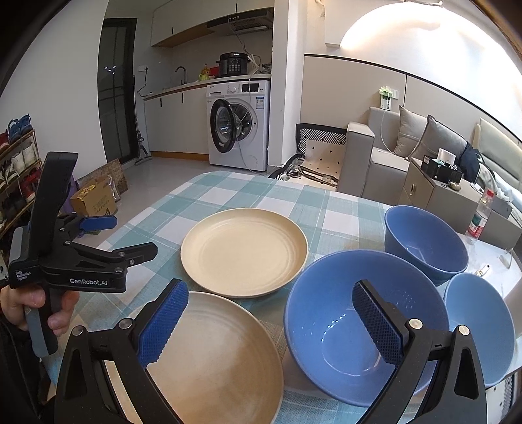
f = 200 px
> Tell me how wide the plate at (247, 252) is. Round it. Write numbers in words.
nineteen centimetres
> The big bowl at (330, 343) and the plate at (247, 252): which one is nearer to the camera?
the big bowl
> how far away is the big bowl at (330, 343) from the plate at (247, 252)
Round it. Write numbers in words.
nineteen centimetres
